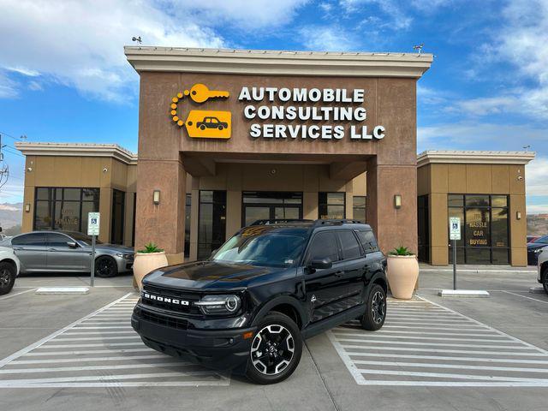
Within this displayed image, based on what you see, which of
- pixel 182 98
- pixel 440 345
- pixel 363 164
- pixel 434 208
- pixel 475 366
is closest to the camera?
pixel 475 366

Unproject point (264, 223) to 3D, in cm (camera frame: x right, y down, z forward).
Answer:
(-18, 33, 630)

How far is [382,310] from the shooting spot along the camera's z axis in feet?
20.8

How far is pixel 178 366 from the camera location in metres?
4.52

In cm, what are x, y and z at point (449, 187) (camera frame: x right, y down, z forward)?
(842, -84, 1686)

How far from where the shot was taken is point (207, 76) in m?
9.98

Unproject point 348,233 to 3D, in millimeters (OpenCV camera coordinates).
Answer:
(1255, 471, 5969)

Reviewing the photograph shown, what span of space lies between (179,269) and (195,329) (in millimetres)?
1203

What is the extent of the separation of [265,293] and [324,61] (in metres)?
7.88

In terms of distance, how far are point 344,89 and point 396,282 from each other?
17.9ft

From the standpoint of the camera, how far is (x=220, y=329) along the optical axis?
3.66 m

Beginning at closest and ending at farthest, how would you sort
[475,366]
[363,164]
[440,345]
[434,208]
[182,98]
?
[475,366] < [440,345] < [182,98] < [363,164] < [434,208]

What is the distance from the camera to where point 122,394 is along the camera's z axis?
379 centimetres

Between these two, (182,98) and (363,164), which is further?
(363,164)

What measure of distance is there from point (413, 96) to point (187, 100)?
21.0ft

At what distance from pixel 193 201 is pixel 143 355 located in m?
11.7

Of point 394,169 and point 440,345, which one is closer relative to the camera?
point 440,345

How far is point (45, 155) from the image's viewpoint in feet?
55.8

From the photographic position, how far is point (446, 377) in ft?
14.2

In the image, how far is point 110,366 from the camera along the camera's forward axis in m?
4.56

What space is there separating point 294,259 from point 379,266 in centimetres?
246

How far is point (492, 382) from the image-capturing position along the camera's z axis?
166 inches

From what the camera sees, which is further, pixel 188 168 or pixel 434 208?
pixel 434 208
